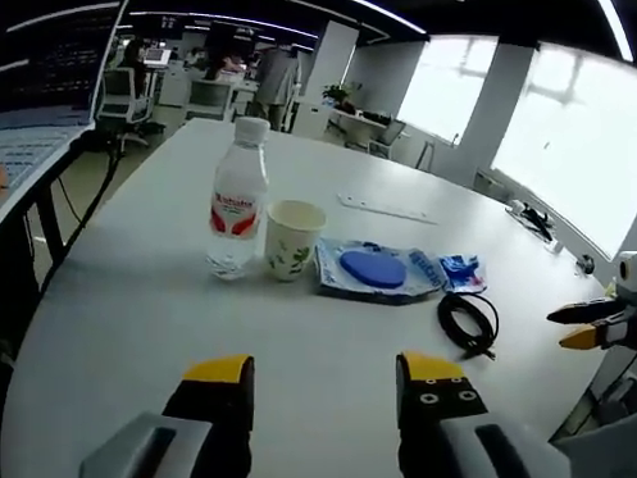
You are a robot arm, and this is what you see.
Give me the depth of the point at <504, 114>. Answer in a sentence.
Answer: It's 7.7 feet away.
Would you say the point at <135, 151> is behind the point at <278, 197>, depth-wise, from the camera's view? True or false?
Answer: True
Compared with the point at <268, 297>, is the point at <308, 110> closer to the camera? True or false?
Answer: False
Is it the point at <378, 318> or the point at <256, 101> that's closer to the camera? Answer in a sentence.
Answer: The closer one is the point at <378, 318>.
